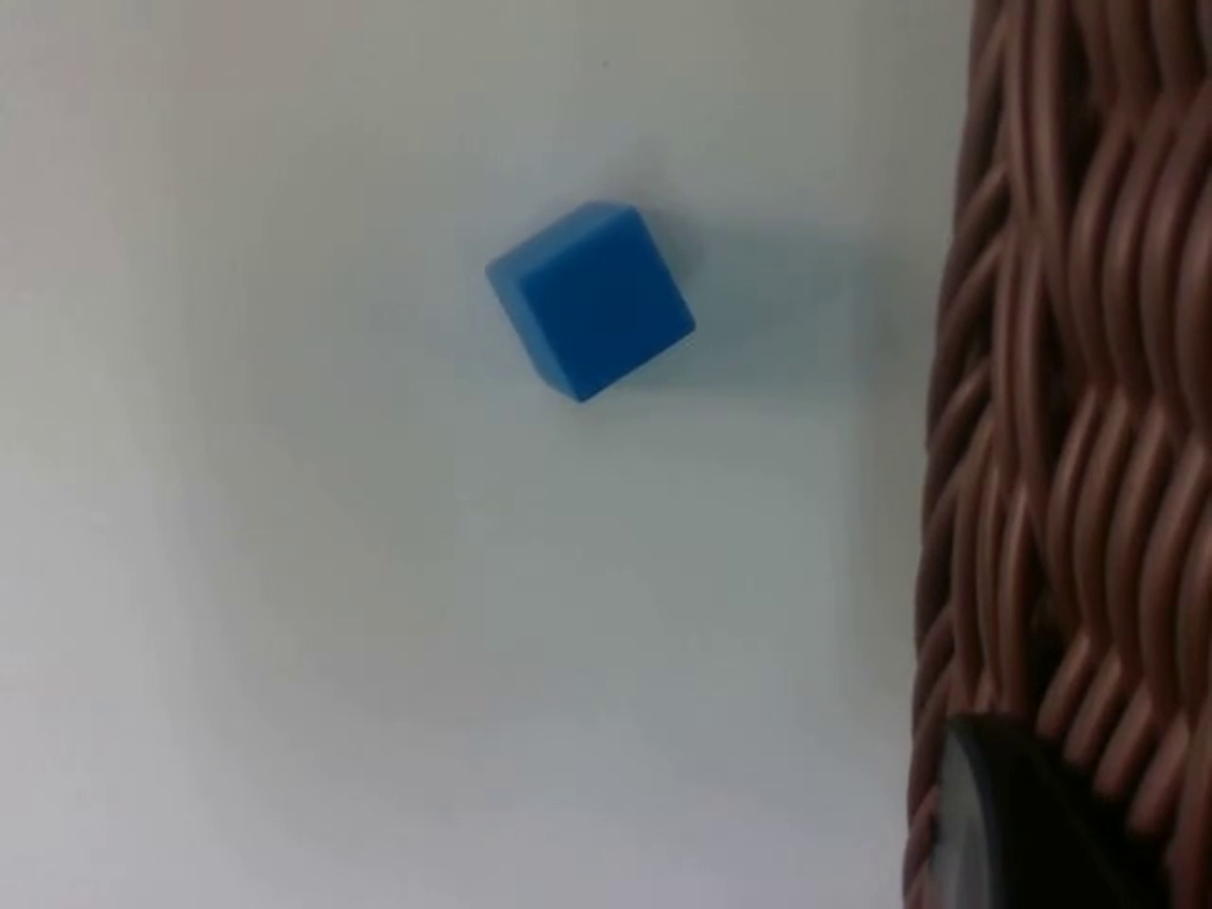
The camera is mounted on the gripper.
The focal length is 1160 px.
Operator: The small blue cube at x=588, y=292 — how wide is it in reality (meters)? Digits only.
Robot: 0.034
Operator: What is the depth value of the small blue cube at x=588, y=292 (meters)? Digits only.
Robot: 0.236
